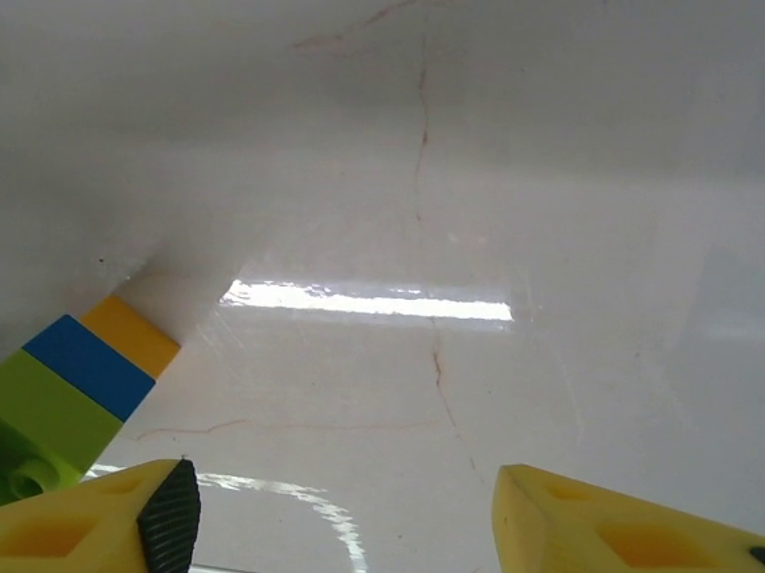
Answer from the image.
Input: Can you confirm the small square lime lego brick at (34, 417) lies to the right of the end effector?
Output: no
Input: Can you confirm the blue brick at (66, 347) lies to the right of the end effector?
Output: no
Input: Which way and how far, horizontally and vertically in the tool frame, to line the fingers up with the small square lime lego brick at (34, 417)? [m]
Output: Shift 0.084 metres left and 0.021 metres down.
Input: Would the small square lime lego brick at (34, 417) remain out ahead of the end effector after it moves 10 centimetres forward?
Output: no
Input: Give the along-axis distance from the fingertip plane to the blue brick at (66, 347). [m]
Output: Close to 0.067 metres.
